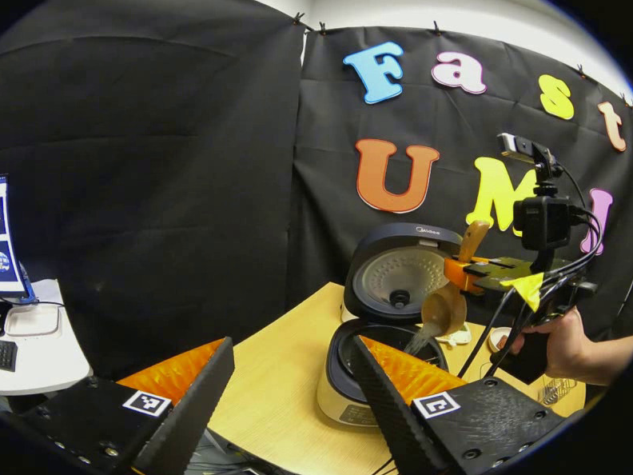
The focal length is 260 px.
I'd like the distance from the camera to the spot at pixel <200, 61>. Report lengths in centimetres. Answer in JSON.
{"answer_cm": 57.9}
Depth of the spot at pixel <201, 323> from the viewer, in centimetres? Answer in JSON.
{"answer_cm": 88.6}
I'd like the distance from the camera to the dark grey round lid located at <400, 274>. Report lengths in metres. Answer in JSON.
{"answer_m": 0.429}
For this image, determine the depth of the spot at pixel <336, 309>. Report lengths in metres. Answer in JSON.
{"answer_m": 0.756}
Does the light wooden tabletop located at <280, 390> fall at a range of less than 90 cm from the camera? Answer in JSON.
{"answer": true}
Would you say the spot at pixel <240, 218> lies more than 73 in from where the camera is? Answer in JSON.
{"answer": false}
